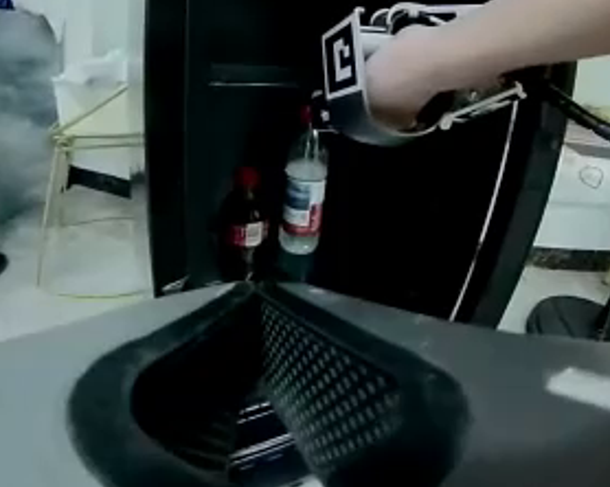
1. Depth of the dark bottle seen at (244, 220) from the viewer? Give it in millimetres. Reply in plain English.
The dark bottle seen at (244, 220) has a depth from the camera of 409 mm.
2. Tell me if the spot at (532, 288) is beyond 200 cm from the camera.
no
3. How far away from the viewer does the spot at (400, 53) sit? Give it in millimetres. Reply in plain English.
The spot at (400, 53) lies at roughly 192 mm from the camera.
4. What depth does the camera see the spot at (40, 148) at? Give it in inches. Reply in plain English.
The spot at (40, 148) has a depth from the camera of 40.6 in.
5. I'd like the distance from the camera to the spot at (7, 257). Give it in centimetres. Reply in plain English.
The range from the camera to the spot at (7, 257) is 87.2 cm.
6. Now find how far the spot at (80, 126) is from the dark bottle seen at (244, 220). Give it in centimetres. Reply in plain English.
The real-world distance between the dark bottle seen at (244, 220) and the spot at (80, 126) is approximately 49.6 cm.
